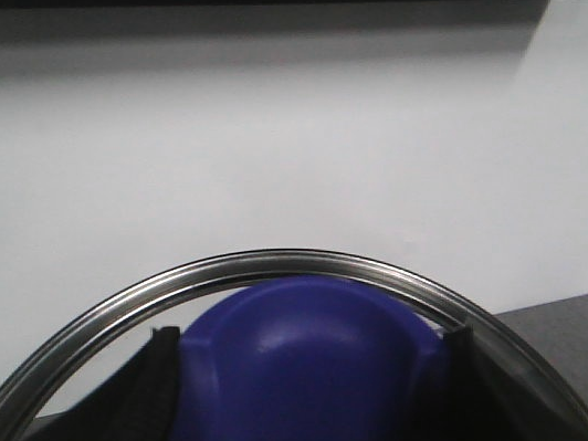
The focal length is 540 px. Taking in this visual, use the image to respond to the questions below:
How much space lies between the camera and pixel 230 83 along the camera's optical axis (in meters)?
0.364

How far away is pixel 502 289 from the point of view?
521mm

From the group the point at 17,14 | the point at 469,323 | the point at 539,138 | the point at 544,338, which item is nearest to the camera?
the point at 469,323

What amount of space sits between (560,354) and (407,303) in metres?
0.385

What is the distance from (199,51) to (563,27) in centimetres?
27.9

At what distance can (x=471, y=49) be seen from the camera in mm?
402

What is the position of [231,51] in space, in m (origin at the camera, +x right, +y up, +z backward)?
(-0.040, 0.110, -0.356)

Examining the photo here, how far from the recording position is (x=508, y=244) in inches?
19.49

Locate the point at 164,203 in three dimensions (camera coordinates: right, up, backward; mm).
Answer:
(-91, 12, -386)

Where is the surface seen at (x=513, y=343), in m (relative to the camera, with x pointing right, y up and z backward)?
(0.074, -0.042, -0.183)

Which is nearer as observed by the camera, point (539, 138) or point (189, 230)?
point (189, 230)

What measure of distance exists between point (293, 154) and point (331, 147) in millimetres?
29

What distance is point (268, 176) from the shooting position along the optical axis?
39.9 cm

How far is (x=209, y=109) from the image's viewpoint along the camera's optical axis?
36.7 centimetres

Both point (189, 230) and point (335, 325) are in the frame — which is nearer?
point (335, 325)

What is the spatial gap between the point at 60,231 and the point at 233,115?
14.0 centimetres

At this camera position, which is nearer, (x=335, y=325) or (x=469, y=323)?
(x=335, y=325)

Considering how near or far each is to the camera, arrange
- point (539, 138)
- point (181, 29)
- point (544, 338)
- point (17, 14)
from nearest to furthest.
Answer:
point (17, 14) < point (181, 29) < point (539, 138) < point (544, 338)

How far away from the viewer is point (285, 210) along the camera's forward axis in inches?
16.36

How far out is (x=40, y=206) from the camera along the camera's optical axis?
0.363 meters

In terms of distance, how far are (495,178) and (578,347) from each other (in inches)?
7.18

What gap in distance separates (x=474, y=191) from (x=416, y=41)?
0.461 feet

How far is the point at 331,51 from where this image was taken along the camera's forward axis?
37.4 centimetres
